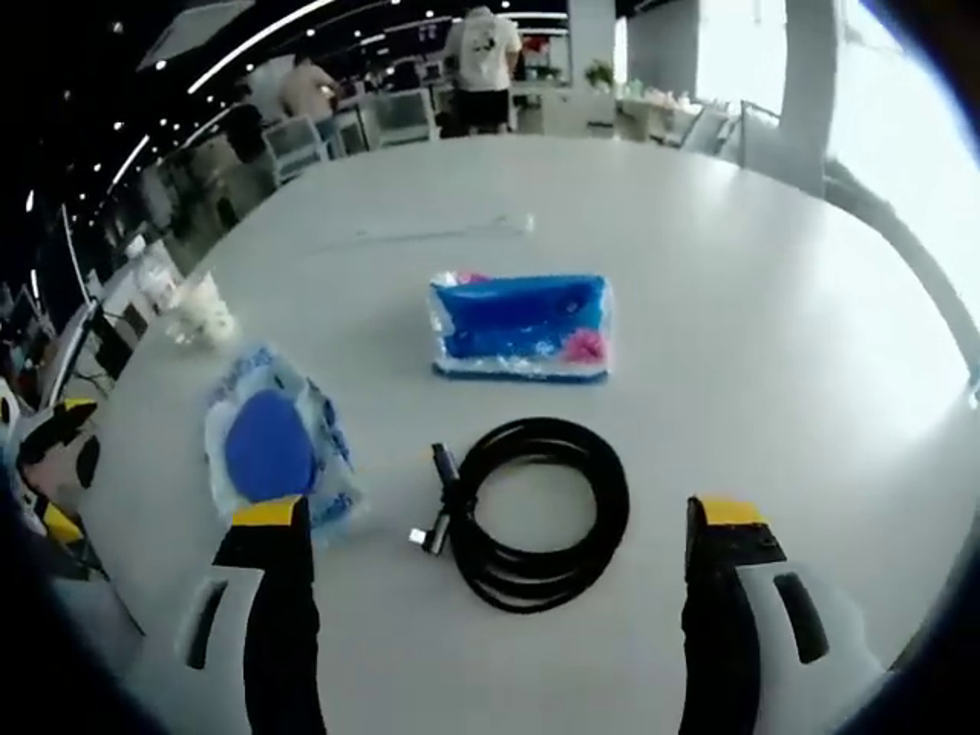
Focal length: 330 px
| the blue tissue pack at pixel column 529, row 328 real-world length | 14 centimetres. |
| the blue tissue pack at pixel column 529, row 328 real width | 7 centimetres. |
